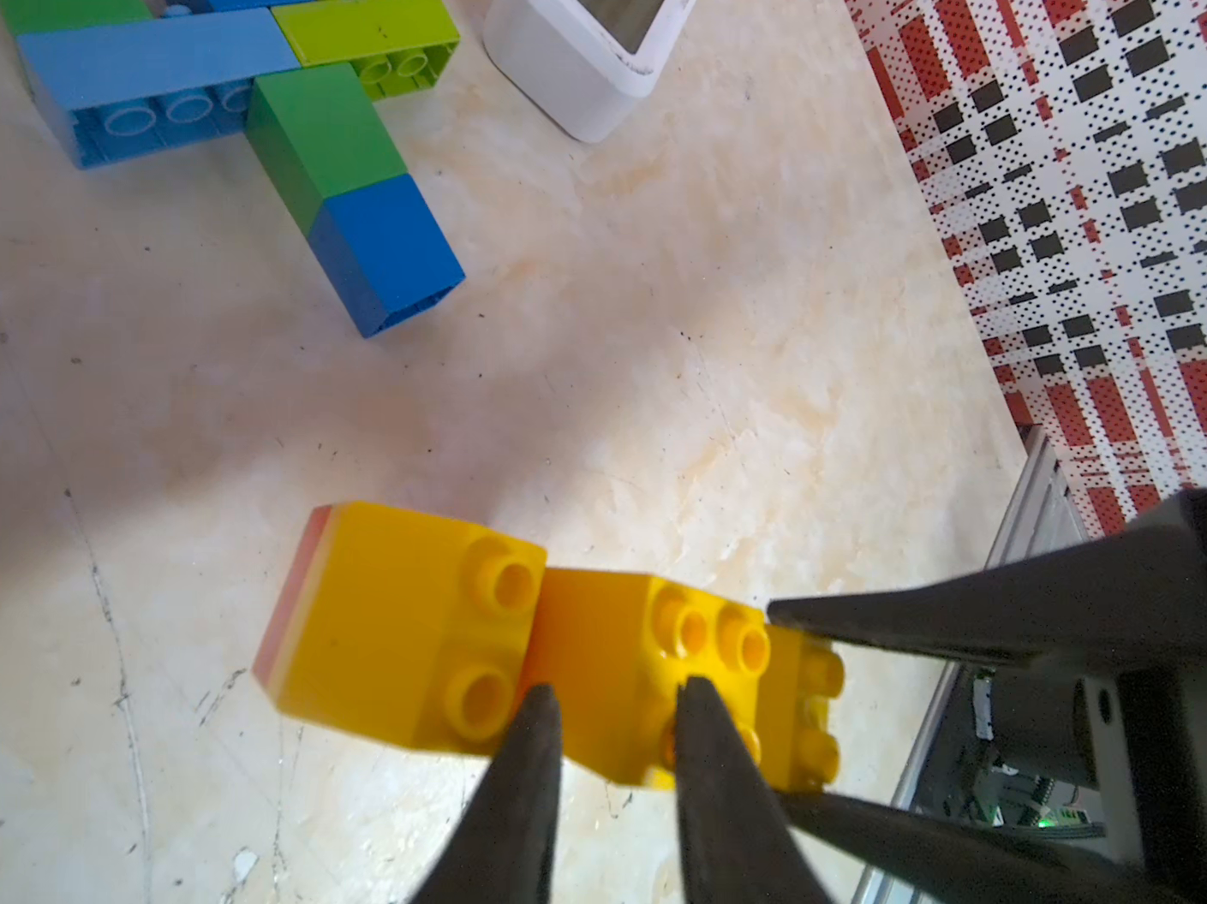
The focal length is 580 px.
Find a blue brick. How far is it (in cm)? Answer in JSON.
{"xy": [379, 244], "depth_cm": 19.0}
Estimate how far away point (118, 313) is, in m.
0.171
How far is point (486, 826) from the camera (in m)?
0.065
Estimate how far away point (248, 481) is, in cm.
18.3
